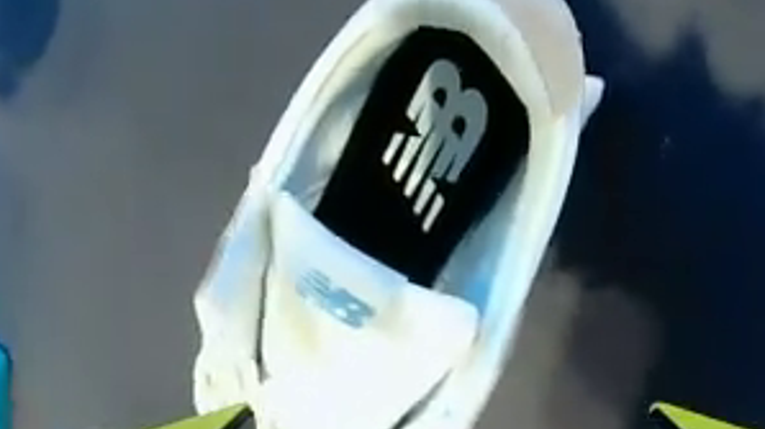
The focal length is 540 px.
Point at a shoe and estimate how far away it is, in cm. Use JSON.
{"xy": [388, 235], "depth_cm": 20.4}
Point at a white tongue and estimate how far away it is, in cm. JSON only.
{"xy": [360, 342], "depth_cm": 14.7}
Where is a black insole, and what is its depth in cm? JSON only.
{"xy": [440, 137], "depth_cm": 19.4}
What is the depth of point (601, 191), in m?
0.234
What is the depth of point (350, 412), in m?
0.157
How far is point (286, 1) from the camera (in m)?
0.234
